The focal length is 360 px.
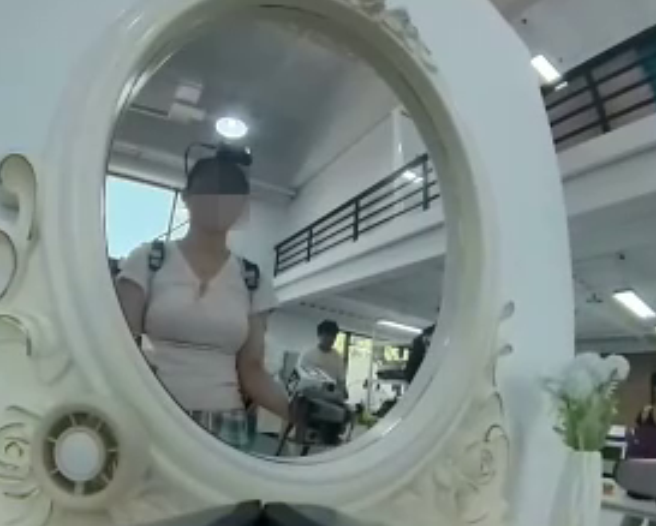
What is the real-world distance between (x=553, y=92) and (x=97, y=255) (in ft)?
13.948

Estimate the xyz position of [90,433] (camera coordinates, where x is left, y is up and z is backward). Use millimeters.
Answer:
(142, -101, -172)

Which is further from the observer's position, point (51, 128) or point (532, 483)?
point (532, 483)

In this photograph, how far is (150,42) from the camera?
31.2 centimetres

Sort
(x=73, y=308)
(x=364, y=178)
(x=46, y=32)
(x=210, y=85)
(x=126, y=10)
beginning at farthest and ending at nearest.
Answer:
(x=364, y=178) > (x=210, y=85) > (x=126, y=10) > (x=46, y=32) > (x=73, y=308)

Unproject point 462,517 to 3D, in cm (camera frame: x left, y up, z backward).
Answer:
(-19.0, -32.2, -40.1)

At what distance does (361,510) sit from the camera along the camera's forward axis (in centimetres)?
32.2

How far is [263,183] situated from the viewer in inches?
16.58

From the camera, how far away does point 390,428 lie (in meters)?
0.390

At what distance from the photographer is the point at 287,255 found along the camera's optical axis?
0.415 m

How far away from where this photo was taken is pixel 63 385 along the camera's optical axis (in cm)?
21.1

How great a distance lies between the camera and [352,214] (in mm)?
483

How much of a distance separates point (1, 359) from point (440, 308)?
508 mm

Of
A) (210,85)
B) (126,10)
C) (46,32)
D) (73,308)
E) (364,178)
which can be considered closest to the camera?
(73,308)

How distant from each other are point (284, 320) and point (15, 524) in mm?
318

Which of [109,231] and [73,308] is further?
[109,231]

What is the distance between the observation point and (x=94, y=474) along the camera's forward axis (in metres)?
0.163

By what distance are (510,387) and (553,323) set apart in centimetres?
22.3

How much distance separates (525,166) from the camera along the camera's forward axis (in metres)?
0.757

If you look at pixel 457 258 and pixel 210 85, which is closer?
pixel 210 85

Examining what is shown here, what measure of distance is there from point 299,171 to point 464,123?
0.286 m

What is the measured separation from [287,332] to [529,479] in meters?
0.550

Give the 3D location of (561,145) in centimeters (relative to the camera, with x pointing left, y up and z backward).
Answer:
(-202.5, 104.8, -297.2)
